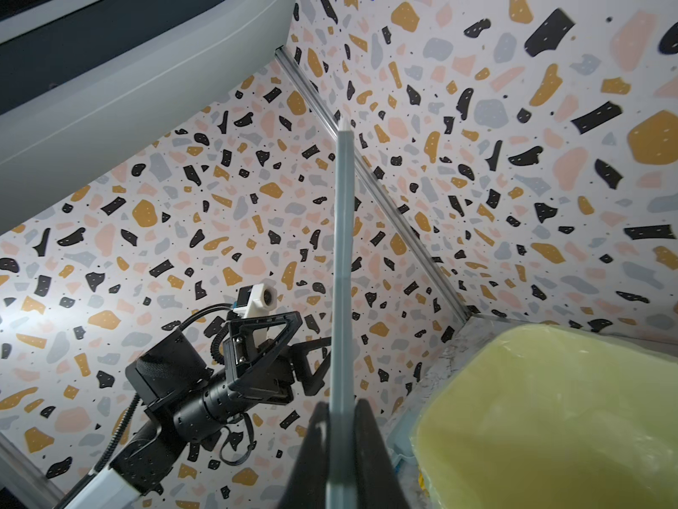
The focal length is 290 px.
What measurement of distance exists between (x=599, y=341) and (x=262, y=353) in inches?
12.83

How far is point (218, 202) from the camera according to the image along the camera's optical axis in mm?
780

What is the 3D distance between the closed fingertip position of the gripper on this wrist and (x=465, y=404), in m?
0.32

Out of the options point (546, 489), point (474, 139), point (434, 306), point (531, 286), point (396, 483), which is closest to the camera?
point (396, 483)

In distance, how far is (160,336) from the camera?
2.374 ft

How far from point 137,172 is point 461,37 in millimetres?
778

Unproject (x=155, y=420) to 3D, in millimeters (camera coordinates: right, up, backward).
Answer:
(-215, -182, -338)

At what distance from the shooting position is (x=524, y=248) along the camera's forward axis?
61.2 centimetres

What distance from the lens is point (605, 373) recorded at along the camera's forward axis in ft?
0.92

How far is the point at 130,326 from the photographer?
705 millimetres

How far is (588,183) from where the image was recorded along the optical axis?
0.44 metres

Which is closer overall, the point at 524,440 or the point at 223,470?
the point at 524,440

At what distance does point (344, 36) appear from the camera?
635mm

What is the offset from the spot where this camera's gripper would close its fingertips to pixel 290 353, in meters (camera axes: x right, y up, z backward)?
(-0.065, -0.075, -0.291)

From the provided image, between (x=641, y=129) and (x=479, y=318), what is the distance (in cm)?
59.3

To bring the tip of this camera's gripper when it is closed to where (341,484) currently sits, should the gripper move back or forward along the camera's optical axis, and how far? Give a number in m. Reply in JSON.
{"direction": "back", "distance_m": 0.023}

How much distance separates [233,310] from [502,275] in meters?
0.65

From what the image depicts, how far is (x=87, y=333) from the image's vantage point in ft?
2.23

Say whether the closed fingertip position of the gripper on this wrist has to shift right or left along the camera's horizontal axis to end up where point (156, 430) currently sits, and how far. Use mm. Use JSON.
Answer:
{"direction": "left", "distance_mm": 213}

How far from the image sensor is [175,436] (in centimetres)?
34.1

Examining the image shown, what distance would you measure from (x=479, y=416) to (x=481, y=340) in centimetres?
47.9

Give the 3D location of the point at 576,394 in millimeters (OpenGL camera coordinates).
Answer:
(262, -145, -314)

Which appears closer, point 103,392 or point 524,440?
point 524,440

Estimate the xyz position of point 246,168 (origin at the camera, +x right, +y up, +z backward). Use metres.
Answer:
(-0.259, 0.227, -0.803)

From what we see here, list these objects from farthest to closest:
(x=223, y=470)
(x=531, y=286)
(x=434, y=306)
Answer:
(x=434, y=306), (x=223, y=470), (x=531, y=286)

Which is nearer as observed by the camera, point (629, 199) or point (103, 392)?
point (629, 199)

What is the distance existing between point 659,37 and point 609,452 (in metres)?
0.42
